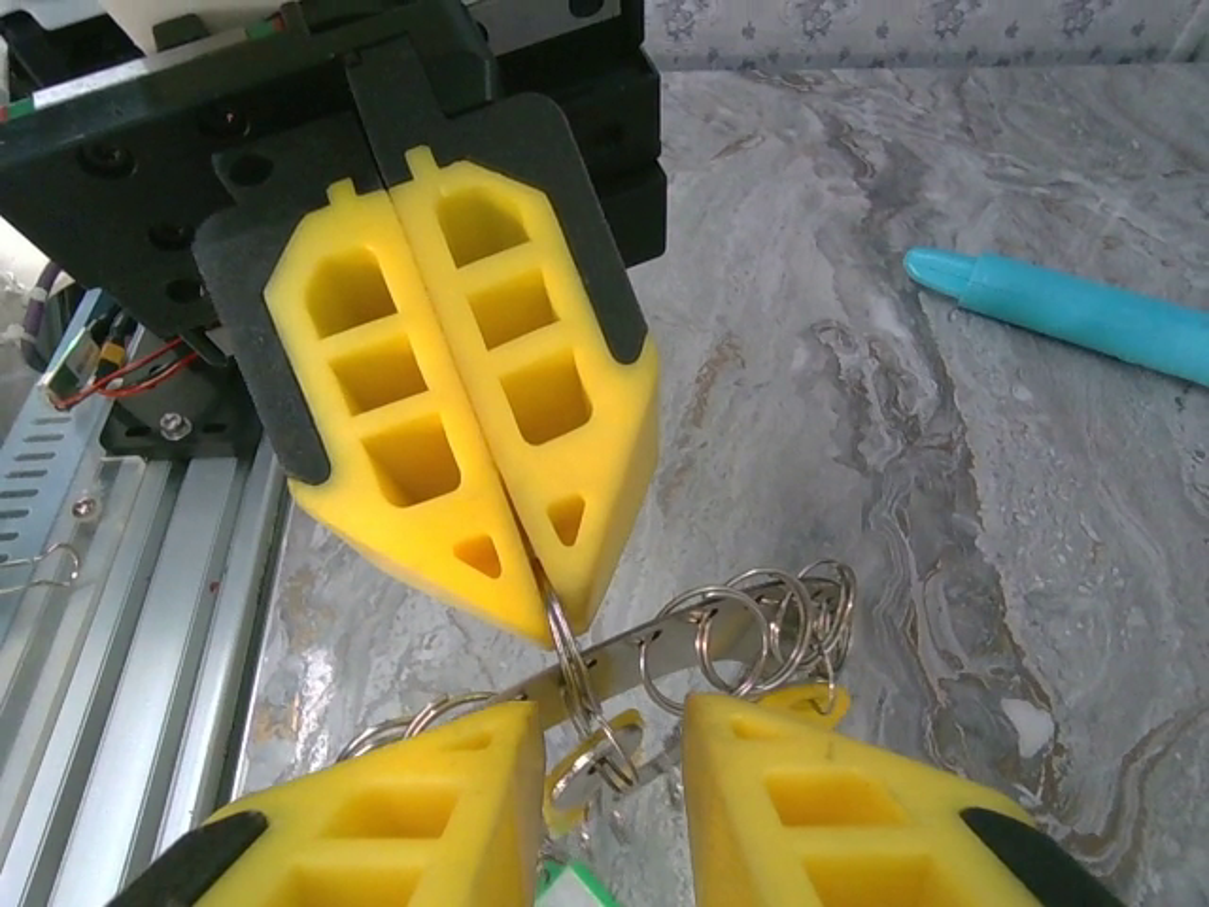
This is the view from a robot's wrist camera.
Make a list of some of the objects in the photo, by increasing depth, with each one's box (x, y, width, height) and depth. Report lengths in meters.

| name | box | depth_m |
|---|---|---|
| metal strip with holes | [0, 291, 110, 350] | 0.344 |
| turquoise marker | [905, 248, 304, 137] | 0.368 |

